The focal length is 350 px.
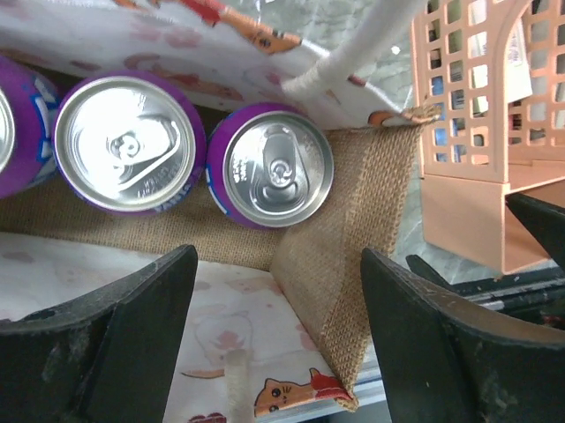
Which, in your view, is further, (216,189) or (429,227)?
(429,227)

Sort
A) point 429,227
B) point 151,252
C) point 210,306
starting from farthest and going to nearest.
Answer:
point 429,227 → point 151,252 → point 210,306

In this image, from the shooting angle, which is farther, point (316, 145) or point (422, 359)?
point (316, 145)

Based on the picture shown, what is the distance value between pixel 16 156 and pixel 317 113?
12.9 cm

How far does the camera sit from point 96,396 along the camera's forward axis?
69mm

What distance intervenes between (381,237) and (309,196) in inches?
1.60

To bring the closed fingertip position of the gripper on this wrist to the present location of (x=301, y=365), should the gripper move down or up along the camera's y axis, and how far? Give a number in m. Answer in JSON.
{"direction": "down", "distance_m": 0.054}

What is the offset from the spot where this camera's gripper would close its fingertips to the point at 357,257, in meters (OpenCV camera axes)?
(0.033, 0.001, 0.005)

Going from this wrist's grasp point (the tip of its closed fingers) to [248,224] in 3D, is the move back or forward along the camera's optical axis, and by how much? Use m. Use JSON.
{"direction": "forward", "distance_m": 0.023}

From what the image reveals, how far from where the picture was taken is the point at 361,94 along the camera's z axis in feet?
0.424

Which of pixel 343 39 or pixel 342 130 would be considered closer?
pixel 342 130

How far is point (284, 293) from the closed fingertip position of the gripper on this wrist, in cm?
8.5

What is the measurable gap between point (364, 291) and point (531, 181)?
190mm

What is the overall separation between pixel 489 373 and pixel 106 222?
0.809 feet

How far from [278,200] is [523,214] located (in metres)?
0.194

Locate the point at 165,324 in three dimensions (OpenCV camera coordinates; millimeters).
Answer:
(-37, 36, 110)

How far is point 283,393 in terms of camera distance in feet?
0.492

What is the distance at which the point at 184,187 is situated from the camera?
0.500 feet

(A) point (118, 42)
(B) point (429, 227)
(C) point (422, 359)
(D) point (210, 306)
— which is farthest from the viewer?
(B) point (429, 227)

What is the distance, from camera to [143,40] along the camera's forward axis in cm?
14.3

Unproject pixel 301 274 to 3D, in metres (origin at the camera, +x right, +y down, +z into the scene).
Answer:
(0.012, 0.036, 0.204)

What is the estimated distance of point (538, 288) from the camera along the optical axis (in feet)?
1.293

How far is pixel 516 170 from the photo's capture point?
0.931ft

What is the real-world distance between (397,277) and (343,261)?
2.08 inches

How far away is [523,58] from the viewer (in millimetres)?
273

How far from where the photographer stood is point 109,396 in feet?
0.242

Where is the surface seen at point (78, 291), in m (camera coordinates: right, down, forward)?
(-0.118, 0.045, 0.199)
